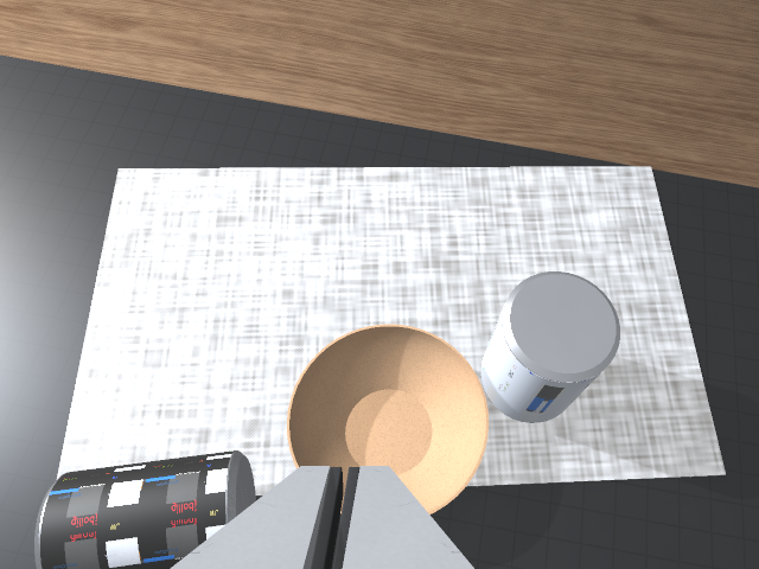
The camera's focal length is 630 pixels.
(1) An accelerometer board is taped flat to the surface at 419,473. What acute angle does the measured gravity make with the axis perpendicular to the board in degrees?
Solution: ~35 degrees
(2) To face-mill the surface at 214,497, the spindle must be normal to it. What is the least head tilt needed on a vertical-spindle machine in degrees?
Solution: ~7 degrees
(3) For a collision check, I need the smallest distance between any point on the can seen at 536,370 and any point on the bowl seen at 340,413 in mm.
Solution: ~10 millimetres
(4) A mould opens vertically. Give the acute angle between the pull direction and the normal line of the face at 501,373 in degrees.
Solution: ~90 degrees
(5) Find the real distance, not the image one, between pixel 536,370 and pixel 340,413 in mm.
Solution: ~158 millimetres
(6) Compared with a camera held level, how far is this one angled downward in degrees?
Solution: ~64 degrees
